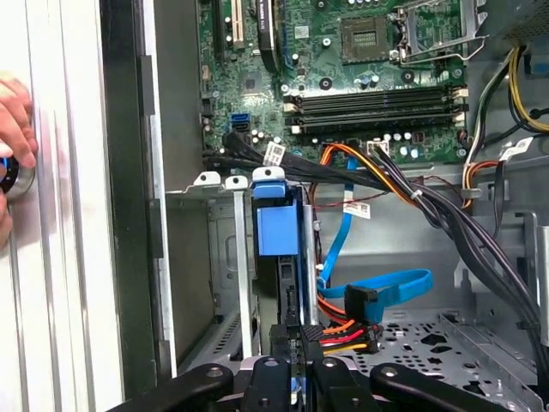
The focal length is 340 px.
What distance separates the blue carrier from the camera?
186 mm.
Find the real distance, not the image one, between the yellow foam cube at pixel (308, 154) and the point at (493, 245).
Can't see any yellow foam cube.
